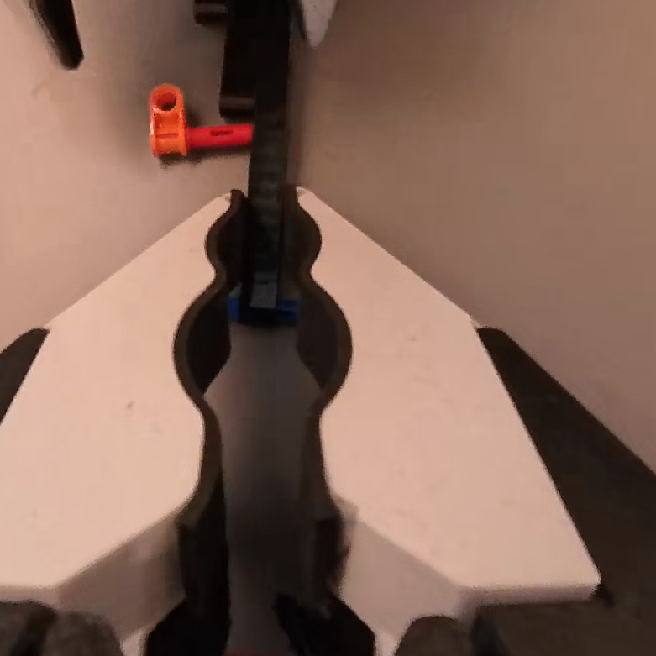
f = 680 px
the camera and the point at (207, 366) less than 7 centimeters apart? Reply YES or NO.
NO
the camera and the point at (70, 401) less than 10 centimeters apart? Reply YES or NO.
YES
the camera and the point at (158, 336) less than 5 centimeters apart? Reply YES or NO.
NO
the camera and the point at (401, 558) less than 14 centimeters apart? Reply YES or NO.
YES
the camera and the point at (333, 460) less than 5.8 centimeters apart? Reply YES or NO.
NO
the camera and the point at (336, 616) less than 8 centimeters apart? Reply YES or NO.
NO
